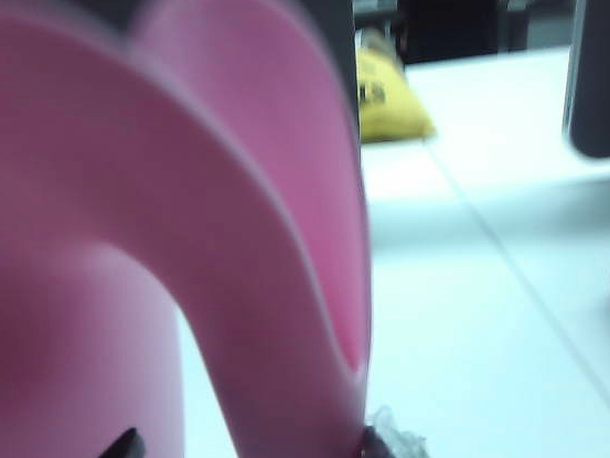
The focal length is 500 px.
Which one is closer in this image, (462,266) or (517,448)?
(517,448)

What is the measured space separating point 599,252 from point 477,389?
185mm

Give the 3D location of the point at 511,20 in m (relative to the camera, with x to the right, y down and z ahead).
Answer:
(1.512, -1.528, 3.742)

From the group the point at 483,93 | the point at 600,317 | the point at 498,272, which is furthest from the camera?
the point at 483,93

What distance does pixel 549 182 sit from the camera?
20.37 inches

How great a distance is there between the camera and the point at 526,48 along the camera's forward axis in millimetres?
3648

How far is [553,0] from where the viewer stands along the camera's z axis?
3507 millimetres

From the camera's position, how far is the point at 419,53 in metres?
2.890

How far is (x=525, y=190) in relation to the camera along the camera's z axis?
0.507m

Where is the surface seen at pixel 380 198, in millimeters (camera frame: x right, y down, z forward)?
(80, -33, 535)

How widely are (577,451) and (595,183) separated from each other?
0.344 m

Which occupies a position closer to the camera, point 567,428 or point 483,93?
point 567,428

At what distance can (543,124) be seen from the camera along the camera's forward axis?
2.277ft

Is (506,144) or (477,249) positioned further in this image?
(506,144)

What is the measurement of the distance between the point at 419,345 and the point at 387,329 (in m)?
0.026

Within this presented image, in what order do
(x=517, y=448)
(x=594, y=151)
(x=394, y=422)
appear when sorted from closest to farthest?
1. (x=517, y=448)
2. (x=394, y=422)
3. (x=594, y=151)

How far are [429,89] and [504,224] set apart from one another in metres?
0.577

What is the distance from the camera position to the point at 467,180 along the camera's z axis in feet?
1.800

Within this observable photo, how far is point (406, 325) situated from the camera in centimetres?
33.7

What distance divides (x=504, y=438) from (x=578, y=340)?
0.095 m

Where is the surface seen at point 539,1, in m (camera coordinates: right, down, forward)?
(1.615, -1.562, 3.511)

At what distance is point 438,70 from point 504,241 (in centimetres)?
79.1

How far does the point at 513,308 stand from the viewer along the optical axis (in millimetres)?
340
